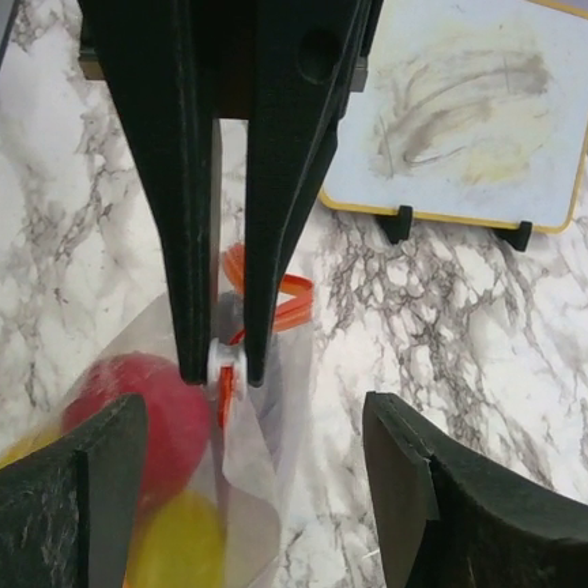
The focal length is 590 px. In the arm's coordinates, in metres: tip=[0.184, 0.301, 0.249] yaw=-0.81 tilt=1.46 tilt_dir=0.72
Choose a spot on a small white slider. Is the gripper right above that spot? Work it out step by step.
Small white slider: pixel (227, 360)
Spot straight below the gripper: (256, 403)
Offset right in the picture ≈ -0.010 m
Offset up in the picture ≈ 0.007 m
Picture right, in the arm's axes = (cos(yaw), sin(yaw)) = (cos(-0.81), sin(-0.81)) = (0.689, -0.724)
Picture up, in the arm's axes = (-sin(yaw), cos(yaw)) = (0.724, 0.689)
Move = offset right × picture right + offset up × picture up = -0.010 × (0.689, -0.724) + 0.007 × (0.724, 0.689) = (-0.002, 0.012) m
Target = tip + move = (0.184, 0.301) + (-0.002, 0.012) = (0.182, 0.313) m
Length of the move = √((-0.002)² + 0.012²) = 0.012 m
Lined up (within 0.02 m)? 0.012 < 0.02, so yes
